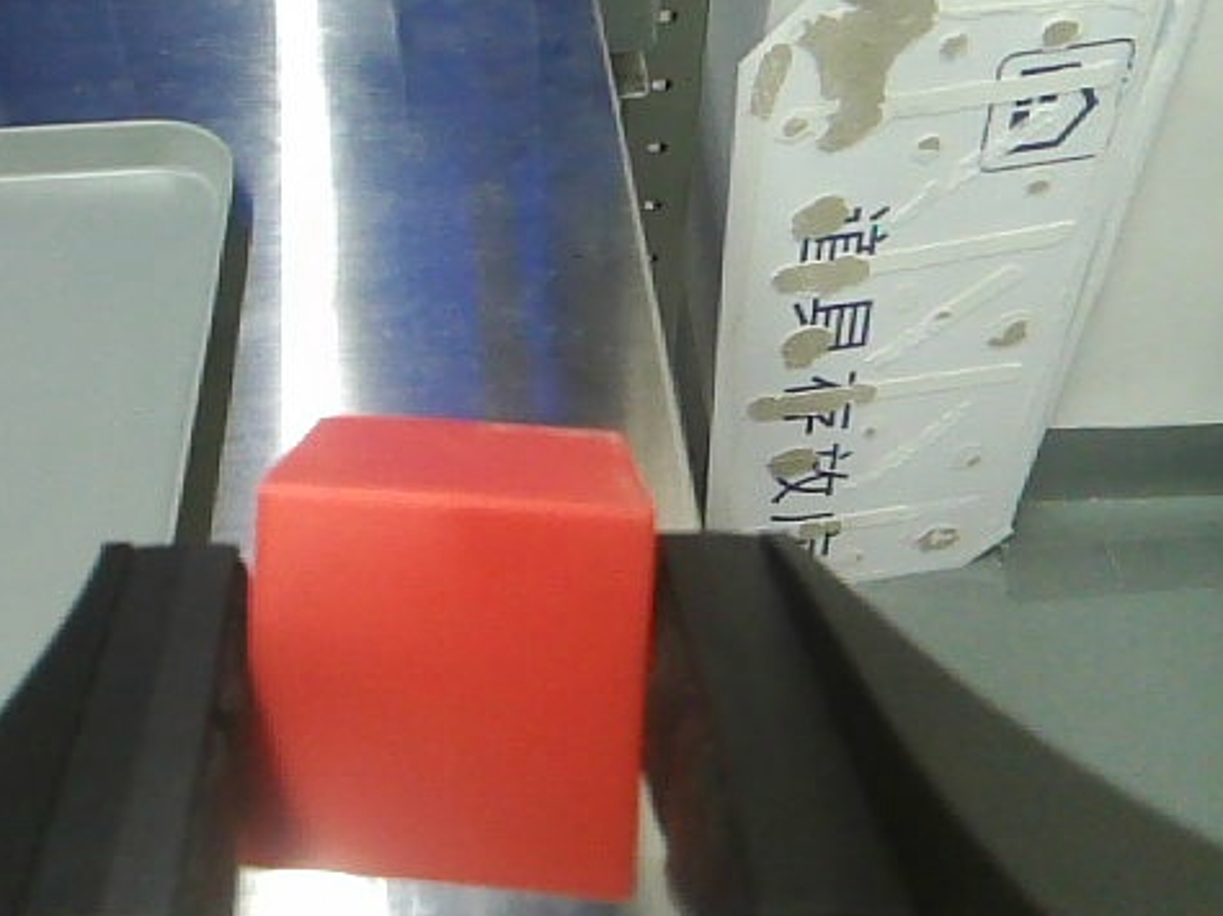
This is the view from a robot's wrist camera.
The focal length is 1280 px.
- Distance from the white panel to the bright red block?
- 92.3 cm
- Looking at this photo, what's the depth of the bright red block?
- 10.1 cm
- What would you say the width of the bright red block is?
- 3.1 cm
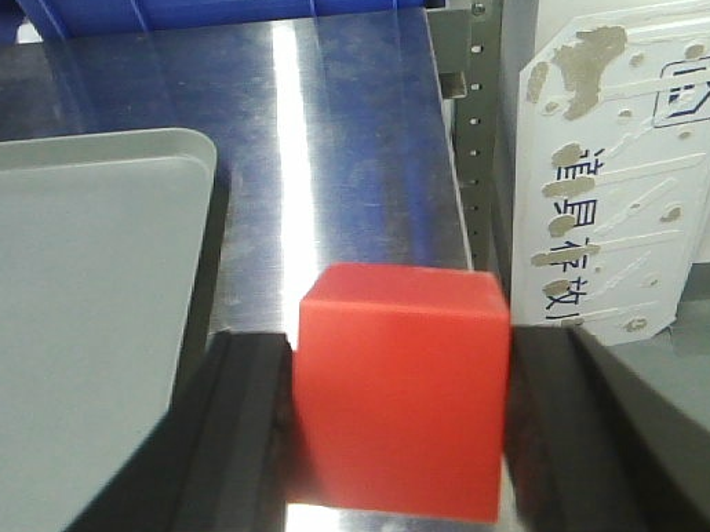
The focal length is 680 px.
- Distance from the bright red matte cube to the white placard?
- 88.4 cm
- Looking at this photo, what's the depth of the bright red matte cube?
- 10.1 cm
- What would you say the width of the bright red matte cube is?
- 3.1 cm
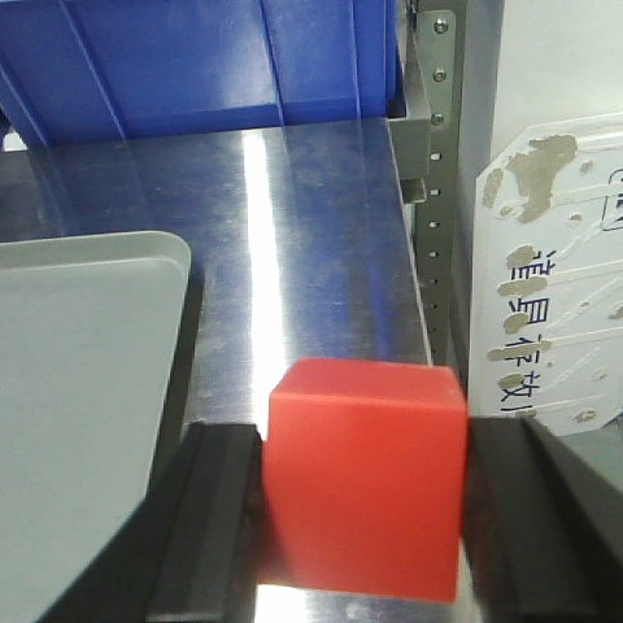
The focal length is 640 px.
- Distance from the flat grey tray to the small bright red cube?
- 29.4 cm
- Looking at this photo, what's the depth of the small bright red cube?
- 9.8 cm
- What would you say the width of the small bright red cube is?
- 3.1 cm
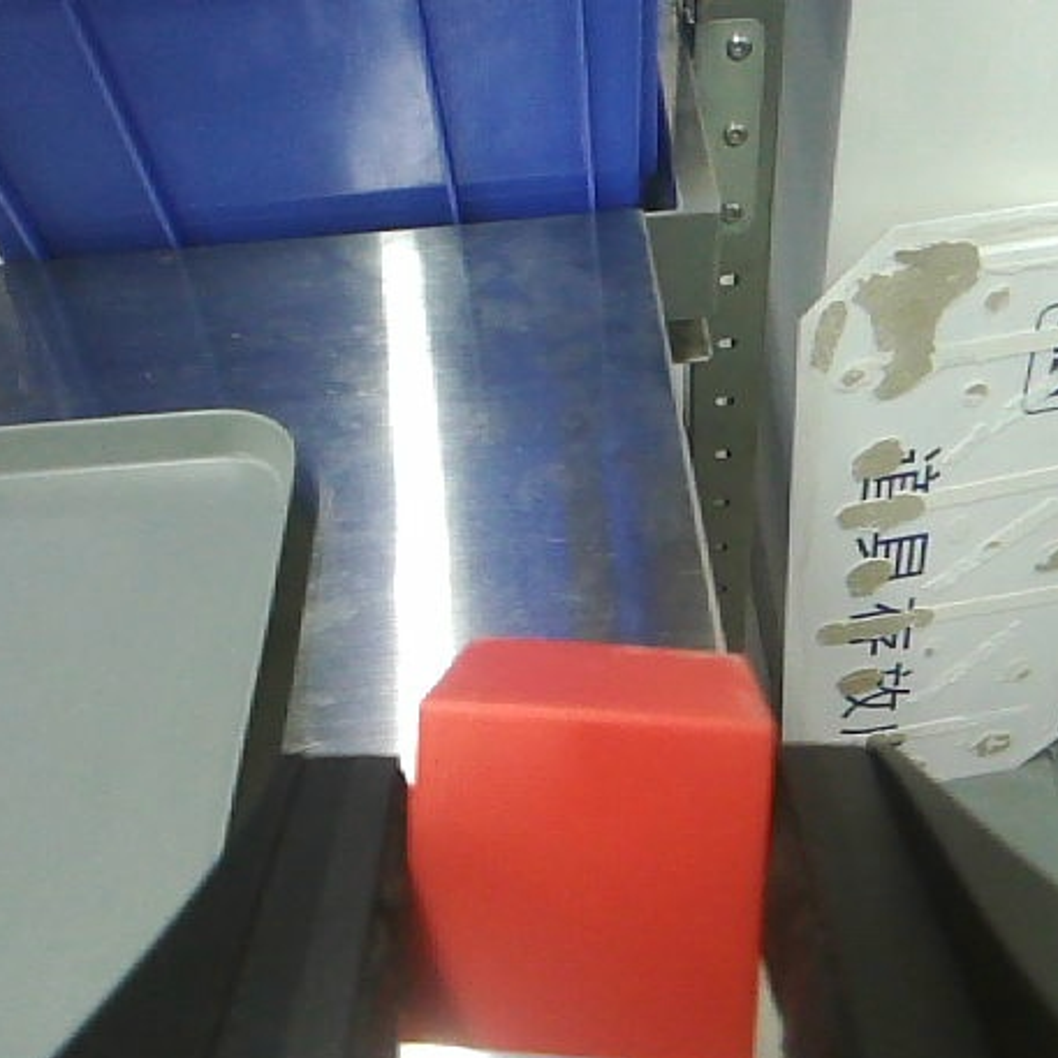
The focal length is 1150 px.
- Looking at this photo, what's the depth of the red block?
- 10.1 cm
- What would you say the width of the red block is?
- 3.1 cm
